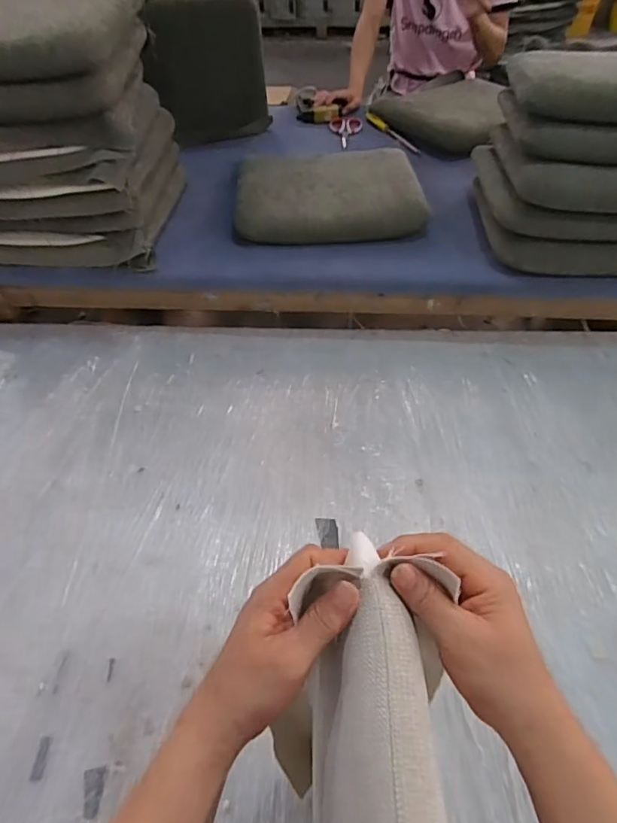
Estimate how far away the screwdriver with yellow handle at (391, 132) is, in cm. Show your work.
Edges: (365, 113), (416, 154)
True size ~ 19.5 cm
Size in the image = sqrt((416 - 365)**2 + (154 - 113)**2) = 65 px
Focal length ~ 520 px
Distance from the camera = focal length * true size / size in the image = 520 * 19.5 / 65 = 156.0 cm
